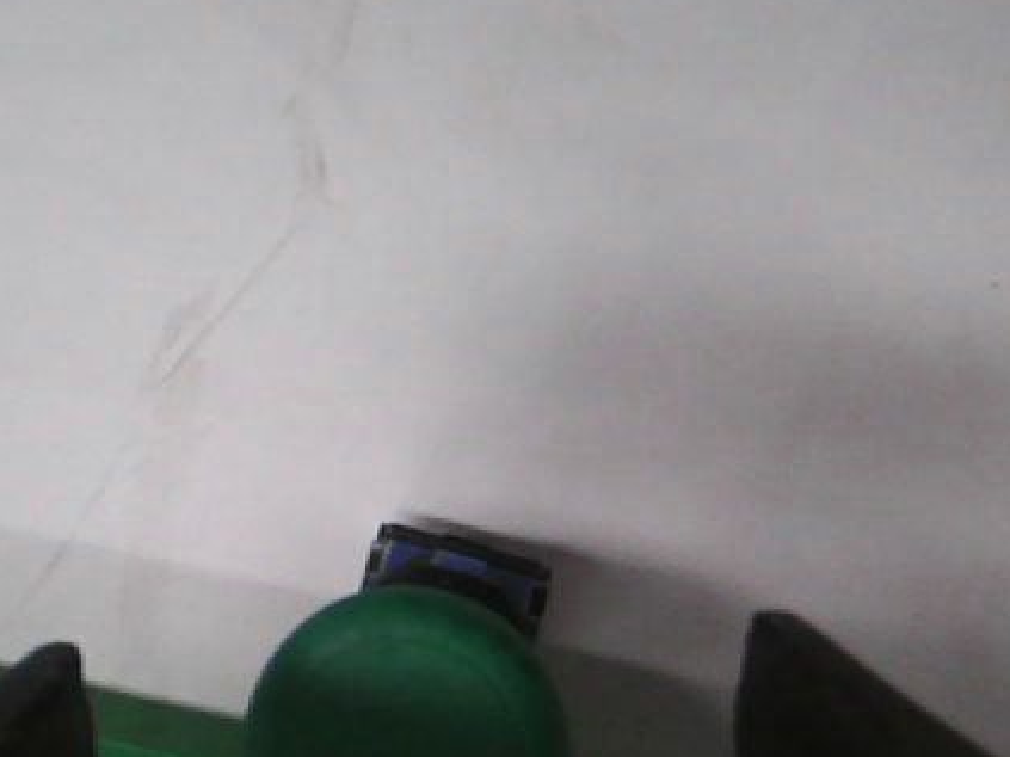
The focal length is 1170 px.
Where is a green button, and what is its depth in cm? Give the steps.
Pixel: (407, 753)
Endpoints: (247, 753), (567, 753)
Size in the image = 567 - 247 = 320 px
Physical size ≈ 3.8 cm
Depth = focal length * physical size / size in the image = 1170 * 3.8 / 320 = 13.9 cm
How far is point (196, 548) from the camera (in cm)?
21.8
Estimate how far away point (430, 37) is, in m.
0.219
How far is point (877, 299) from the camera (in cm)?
21.1
